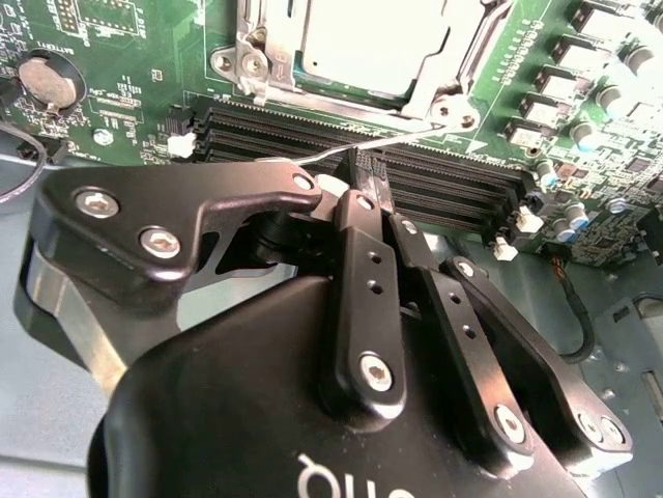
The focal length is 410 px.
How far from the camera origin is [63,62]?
154 millimetres

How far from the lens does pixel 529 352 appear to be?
104mm

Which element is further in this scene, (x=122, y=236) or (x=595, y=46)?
(x=595, y=46)

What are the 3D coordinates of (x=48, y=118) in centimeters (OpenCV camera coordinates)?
(-12.2, -5.6, 17.6)

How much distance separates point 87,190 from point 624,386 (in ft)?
0.664

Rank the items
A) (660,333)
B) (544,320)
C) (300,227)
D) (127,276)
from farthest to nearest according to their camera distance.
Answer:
(544,320) > (660,333) > (300,227) > (127,276)

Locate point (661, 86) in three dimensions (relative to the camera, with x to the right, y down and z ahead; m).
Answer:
(0.118, -0.057, 0.144)

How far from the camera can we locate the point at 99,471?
56 millimetres

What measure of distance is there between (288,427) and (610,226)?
19.9 centimetres

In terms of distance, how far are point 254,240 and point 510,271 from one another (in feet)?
0.473

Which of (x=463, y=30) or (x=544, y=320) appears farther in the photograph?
(x=544, y=320)

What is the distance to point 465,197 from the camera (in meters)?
0.186

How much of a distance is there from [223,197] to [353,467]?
6.3 centimetres

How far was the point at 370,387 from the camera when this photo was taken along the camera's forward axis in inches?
2.58

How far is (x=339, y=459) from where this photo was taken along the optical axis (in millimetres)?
61

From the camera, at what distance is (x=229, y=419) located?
58 millimetres

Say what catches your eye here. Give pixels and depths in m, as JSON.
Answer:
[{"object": "cpu", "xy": [378, 42], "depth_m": 0.133}, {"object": "motherboard", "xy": [125, 52], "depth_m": 0.151}]

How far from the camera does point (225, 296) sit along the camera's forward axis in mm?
171
